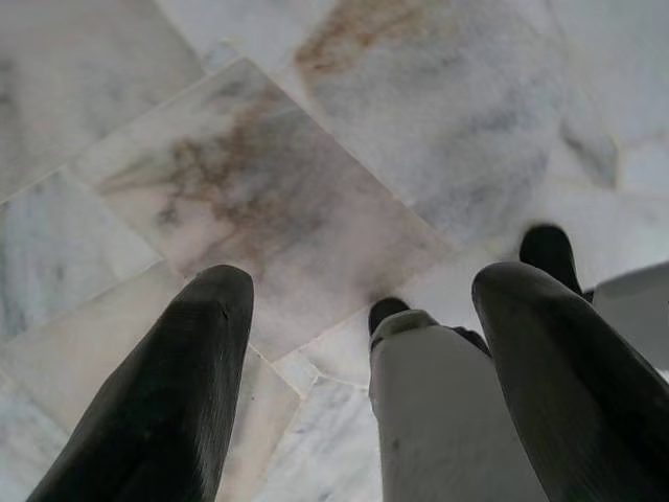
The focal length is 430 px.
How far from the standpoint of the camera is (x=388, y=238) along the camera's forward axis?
0.628 metres

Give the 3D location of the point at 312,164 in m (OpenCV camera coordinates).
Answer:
(-0.042, -0.129, 0.631)

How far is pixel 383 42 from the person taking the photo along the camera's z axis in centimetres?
62.1

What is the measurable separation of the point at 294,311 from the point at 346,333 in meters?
0.085

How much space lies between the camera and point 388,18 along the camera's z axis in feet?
2.032

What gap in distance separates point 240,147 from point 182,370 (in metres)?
0.612

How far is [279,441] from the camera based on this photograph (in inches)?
25.35

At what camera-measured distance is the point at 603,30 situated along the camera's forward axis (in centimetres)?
60.4

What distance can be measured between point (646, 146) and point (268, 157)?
1.803 ft

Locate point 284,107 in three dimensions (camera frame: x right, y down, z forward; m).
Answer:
(-0.083, -0.215, 0.631)

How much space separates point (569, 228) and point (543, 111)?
175 mm

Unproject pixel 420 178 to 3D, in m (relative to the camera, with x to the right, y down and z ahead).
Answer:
(0.118, -0.107, 0.623)

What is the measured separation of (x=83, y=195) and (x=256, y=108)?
30.1 cm

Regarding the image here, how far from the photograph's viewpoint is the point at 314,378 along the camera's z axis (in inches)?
25.15

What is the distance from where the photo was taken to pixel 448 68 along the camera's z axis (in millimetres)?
618

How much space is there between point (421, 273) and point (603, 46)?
41.7 cm

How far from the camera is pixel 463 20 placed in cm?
61.4

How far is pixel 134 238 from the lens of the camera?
0.648m
